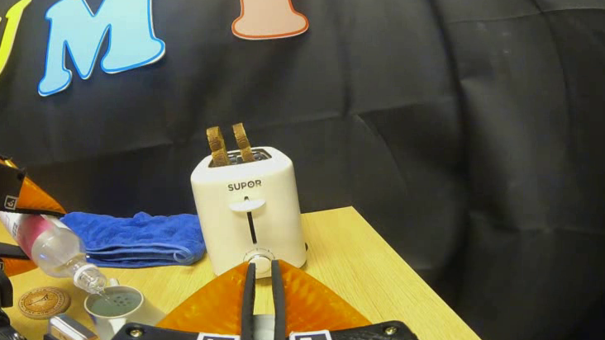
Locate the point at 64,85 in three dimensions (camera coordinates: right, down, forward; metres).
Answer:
(-0.516, -0.202, 0.372)

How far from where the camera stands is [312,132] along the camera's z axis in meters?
0.53

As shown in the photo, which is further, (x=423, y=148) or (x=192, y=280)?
(x=423, y=148)

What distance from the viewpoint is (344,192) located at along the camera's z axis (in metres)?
0.56

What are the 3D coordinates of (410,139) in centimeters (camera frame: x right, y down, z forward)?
(21.4, -6.2, 48.6)

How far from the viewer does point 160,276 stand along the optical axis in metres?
0.32

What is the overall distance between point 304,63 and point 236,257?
42.4cm

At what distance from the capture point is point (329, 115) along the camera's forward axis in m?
0.53

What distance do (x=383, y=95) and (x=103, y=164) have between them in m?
0.60

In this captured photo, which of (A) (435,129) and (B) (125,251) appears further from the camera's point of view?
(A) (435,129)

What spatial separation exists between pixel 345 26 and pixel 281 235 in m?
0.49

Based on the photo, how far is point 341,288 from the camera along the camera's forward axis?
0.28 metres

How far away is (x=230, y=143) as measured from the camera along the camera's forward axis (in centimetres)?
49.7

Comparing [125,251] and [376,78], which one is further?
[376,78]

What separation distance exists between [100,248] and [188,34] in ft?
1.60

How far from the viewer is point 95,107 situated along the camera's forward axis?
407mm

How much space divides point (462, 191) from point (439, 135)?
131mm

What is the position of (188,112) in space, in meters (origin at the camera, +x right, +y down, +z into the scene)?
(-0.217, -0.124, 0.462)

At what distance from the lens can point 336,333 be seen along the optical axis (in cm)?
7.0

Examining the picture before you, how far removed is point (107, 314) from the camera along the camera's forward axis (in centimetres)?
14.5

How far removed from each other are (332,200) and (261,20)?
0.46 metres
